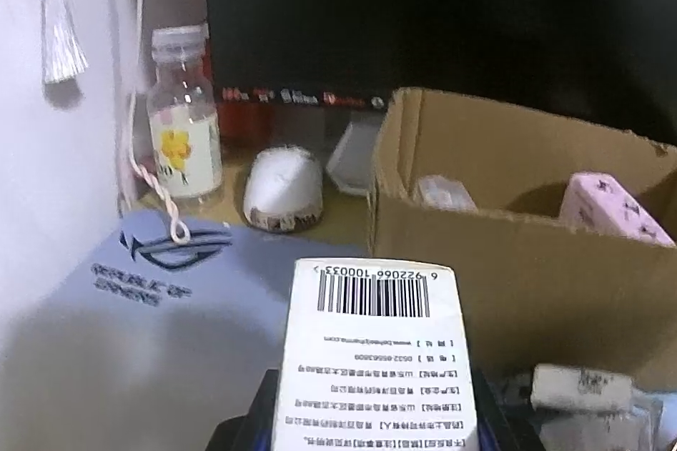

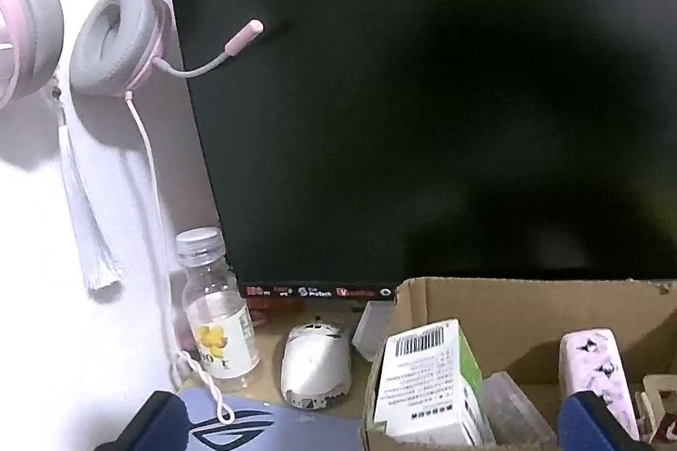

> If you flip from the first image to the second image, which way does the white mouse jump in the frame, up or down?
down
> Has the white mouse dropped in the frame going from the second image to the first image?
no
